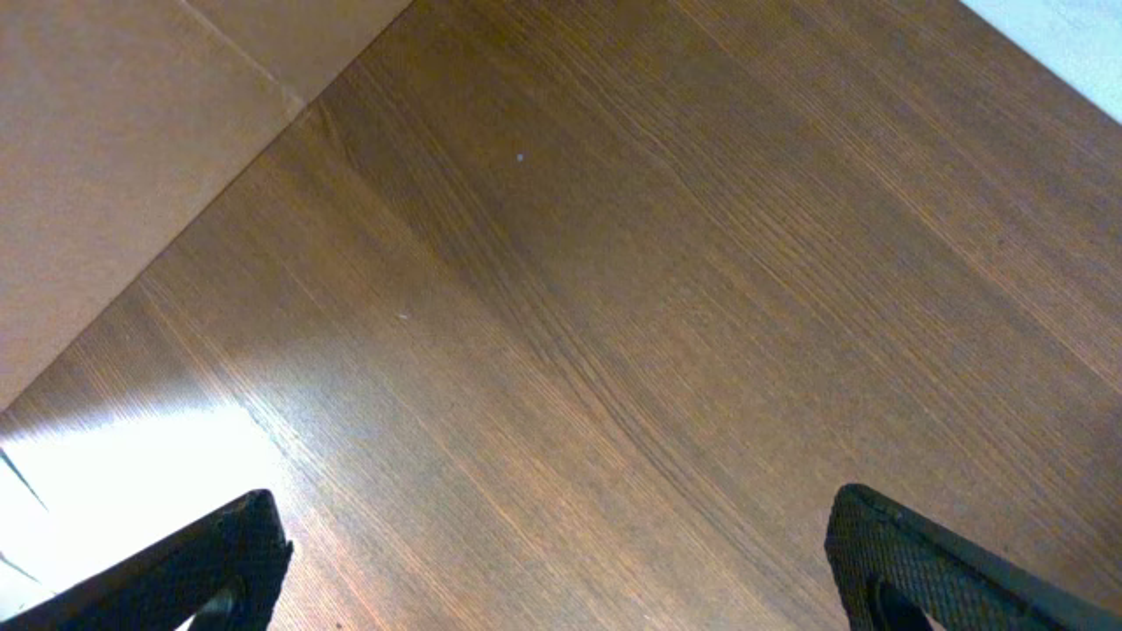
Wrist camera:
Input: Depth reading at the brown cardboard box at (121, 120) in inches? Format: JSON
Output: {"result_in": 14.8}
